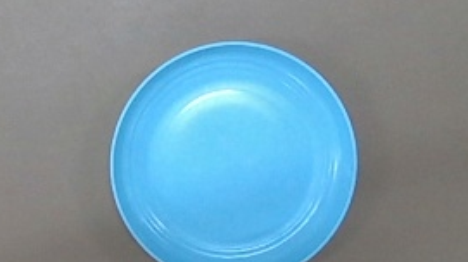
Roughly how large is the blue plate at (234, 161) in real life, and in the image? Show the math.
Real size ≈ 19.6 cm
Edge pixels: (147, 250), (320, 77)
Size in pixels = √((320 - 147)² + (250 - 77)²) = 245 px
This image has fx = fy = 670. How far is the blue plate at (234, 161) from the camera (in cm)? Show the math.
Depth = focal length × real size / size in pixels = 670 × 19.6 / 245 = 53.6 cm
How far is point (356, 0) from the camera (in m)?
0.55
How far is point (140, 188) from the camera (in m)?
0.55
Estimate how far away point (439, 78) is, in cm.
55.0
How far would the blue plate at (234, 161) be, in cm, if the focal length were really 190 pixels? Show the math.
Depth = focal length × real size / size in pixels = 190 × 19.6 / 245 = 15.2 cm
